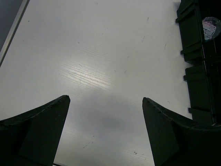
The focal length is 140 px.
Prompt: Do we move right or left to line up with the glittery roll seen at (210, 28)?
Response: right

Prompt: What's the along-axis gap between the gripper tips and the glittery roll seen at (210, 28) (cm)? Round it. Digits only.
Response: 24

